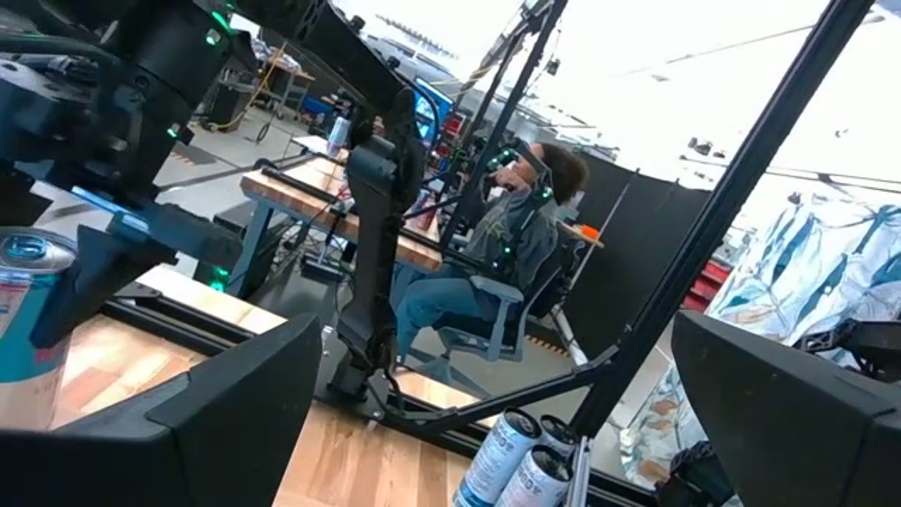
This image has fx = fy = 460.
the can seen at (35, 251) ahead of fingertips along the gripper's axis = 14 cm
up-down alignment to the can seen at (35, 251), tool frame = Down: 3 cm
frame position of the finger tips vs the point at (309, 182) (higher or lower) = Lower
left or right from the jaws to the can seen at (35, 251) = Left
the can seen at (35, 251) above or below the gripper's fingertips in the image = Above
